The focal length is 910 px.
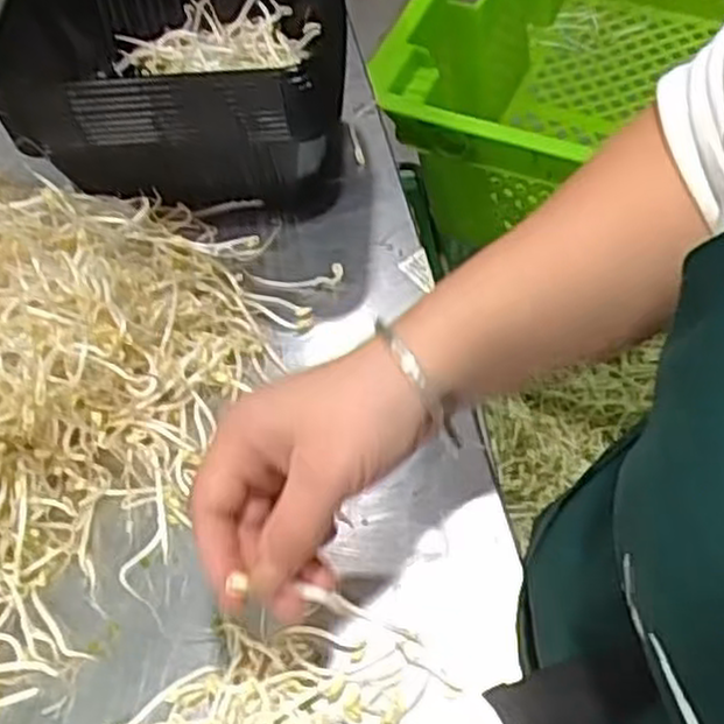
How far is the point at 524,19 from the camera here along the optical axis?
38.67 inches

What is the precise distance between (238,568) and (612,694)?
0.133m

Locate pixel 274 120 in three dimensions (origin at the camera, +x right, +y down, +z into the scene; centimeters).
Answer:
(-4.5, -12.4, 46.8)

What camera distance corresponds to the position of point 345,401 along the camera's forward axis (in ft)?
1.065

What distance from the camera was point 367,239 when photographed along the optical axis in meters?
0.529

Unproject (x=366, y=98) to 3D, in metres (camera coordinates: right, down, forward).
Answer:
(0.003, -0.170, 0.587)

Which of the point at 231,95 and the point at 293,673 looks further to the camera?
the point at 231,95

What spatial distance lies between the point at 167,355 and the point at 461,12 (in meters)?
0.503

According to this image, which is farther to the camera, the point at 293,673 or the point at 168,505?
the point at 168,505

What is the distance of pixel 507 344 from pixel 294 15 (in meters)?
0.290

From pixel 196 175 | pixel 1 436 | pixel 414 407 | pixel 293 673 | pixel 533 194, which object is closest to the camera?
pixel 414 407

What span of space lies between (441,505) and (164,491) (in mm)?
132

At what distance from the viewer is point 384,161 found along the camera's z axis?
1.845 feet

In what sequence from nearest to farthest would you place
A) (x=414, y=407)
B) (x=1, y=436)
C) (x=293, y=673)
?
(x=414, y=407) < (x=293, y=673) < (x=1, y=436)

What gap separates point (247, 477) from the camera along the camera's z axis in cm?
32.8

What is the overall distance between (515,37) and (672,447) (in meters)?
0.781

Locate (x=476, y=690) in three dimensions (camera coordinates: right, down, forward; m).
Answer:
(0.047, 0.136, 0.378)

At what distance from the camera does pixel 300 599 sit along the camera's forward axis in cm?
33.6

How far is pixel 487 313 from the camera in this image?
337mm

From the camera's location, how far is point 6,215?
45.6cm

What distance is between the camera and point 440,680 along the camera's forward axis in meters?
0.381

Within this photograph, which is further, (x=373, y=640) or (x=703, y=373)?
(x=373, y=640)

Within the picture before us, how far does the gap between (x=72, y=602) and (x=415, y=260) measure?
0.819ft
